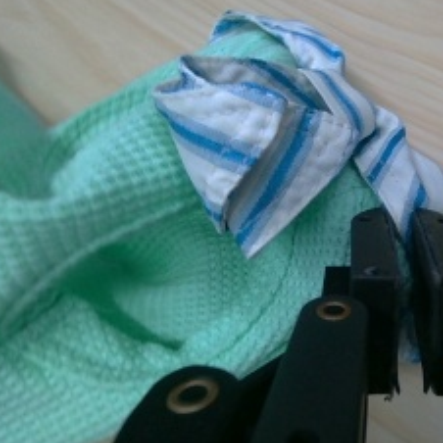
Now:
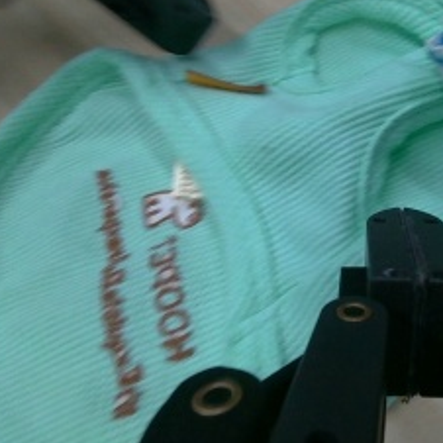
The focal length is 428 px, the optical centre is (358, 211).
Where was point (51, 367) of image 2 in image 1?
out of view
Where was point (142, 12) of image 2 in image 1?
moved
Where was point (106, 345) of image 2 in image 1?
out of view
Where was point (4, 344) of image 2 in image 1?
out of view
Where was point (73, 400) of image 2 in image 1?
out of view
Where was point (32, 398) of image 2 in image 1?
out of view
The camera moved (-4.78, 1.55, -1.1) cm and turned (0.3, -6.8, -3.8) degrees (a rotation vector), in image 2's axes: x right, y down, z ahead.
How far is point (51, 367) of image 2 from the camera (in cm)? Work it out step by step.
Same point in image 1: out of view, so can't triangulate
Estimated depth ≈ 13.7 cm
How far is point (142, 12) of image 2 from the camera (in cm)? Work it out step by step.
Same point in image 1: it moved, so can't triangulate
Estimated depth ≈ 15.3 cm
